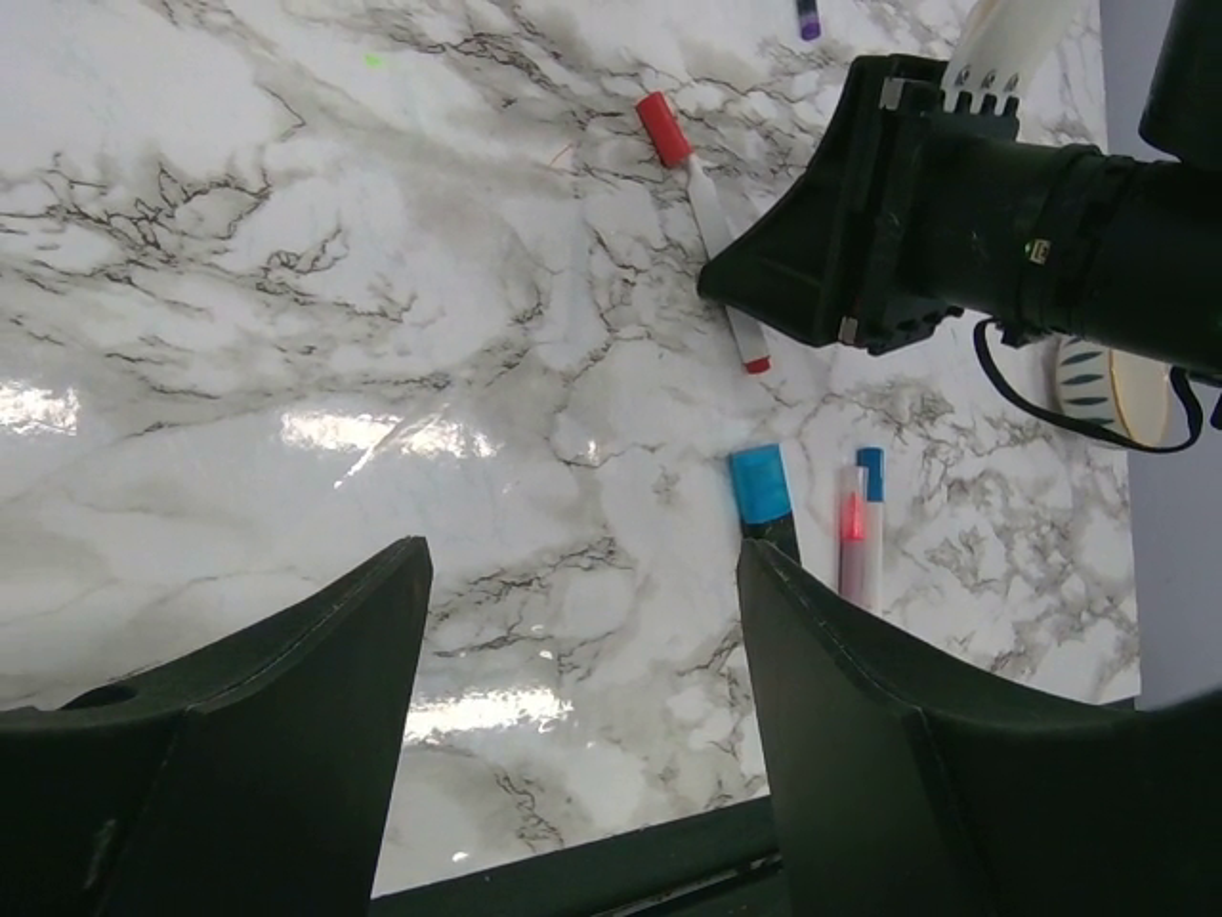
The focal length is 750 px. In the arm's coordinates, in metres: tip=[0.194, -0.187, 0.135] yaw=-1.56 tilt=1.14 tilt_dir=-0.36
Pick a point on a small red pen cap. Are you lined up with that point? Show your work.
Small red pen cap: at (655, 113)
Spot straight below the gripper: (366, 564)
Gap right in the picture ≈ 0.115 m
Gap up in the picture ≈ 0.198 m
Picture right, in the arm's axes = (cos(yaw), sin(yaw)) = (cos(-1.56), sin(-1.56)) = (0.011, -1.000)
Picture up, in the arm's axes = (-sin(yaw), cos(yaw)) = (1.000, 0.011)
Move = gap right · picture right + gap up · picture up = 0.115 · (0.011, -1.000) + 0.198 · (1.000, 0.011) = (0.199, -0.113) m
New position = tip + move = (0.194, -0.187) + (0.199, -0.113) = (0.393, -0.300) m
Distance to move = √(0.199² + (-0.113)²) = 0.229 m
Lined up (within 0.02 m)? 0.229 ≥ 0.02, so no
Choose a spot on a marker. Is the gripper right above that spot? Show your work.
Marker: at (871, 459)
Spot straight below the gripper: (366, 564)
Gap right in the picture ≈ 0.270 m
Gap up in the picture ≈ 0.056 m
Picture right, in the arm's axes = (cos(yaw), sin(yaw)) = (cos(-1.56), sin(-1.56)) = (0.011, -1.000)
Picture up, in the arm's axes = (-sin(yaw), cos(yaw)) = (1.000, 0.011)
Move = gap right · picture right + gap up · picture up = 0.270 · (0.011, -1.000) + 0.056 · (1.000, 0.011) = (0.059, -0.269) m
New position = tip + move = (0.194, -0.187) + (0.059, -0.269) = (0.253, -0.456) m
Distance to move = √(0.059² + (-0.269)²) = 0.275 m
Lined up (within 0.02 m)? 0.275 ≥ 0.02, so no
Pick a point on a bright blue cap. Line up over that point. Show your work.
Bright blue cap: at (757, 469)
Spot straight below the gripper: (366, 564)
Gap right in the picture ≈ 0.172 m
Gap up in the picture ≈ 0.043 m
Picture right, in the arm's axes = (cos(yaw), sin(yaw)) = (cos(-1.56), sin(-1.56)) = (0.011, -1.000)
Picture up, in the arm's axes = (-sin(yaw), cos(yaw)) = (1.000, 0.011)
Move = gap right · picture right + gap up · picture up = 0.172 · (0.011, -1.000) + 0.043 · (1.000, 0.011) = (0.045, -0.172) m
New position = tip + move = (0.194, -0.187) + (0.045, -0.172) = (0.239, -0.359) m
Distance to move = √(0.045² + (-0.172)²) = 0.178 m
Lined up to begin with (within 0.02 m)? 0.178 ≥ 0.02, so no
